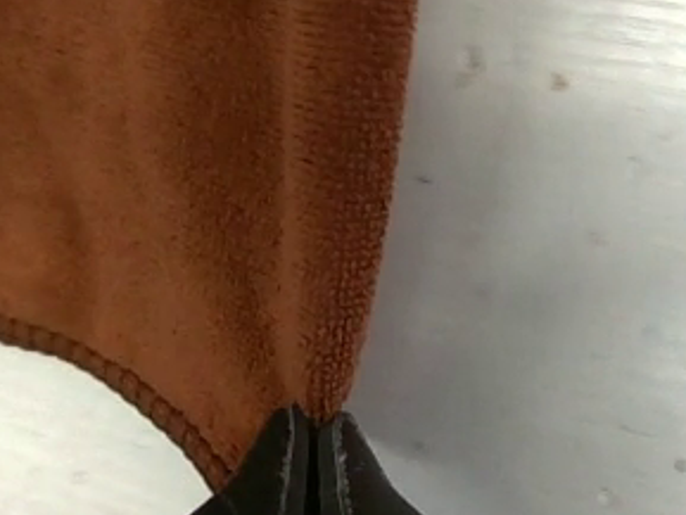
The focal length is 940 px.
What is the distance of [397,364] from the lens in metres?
0.17

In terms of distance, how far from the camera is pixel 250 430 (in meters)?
0.17

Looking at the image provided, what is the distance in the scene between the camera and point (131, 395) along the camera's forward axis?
17.9 cm

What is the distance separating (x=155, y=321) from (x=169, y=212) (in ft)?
0.07

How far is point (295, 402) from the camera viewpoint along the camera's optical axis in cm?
15.3

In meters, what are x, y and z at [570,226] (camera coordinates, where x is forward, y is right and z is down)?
(0.159, 0.038, -0.005)

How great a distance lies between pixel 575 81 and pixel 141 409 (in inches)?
3.92

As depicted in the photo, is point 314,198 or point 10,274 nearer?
point 314,198

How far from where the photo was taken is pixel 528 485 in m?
0.17

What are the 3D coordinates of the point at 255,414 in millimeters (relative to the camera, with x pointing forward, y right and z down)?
(164, -16, 28)

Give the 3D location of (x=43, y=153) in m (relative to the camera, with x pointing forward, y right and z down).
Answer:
(0.178, -0.057, -0.020)

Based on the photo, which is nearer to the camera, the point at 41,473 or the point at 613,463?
the point at 613,463

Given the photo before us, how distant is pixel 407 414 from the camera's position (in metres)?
0.17

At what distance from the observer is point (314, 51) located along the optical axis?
0.494 ft

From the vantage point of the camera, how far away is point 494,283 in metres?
0.16

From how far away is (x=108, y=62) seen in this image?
0.559 ft

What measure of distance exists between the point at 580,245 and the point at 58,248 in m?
0.10

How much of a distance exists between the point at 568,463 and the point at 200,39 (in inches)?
3.88

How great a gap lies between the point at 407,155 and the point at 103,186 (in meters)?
0.06

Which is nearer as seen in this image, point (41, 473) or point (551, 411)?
point (551, 411)
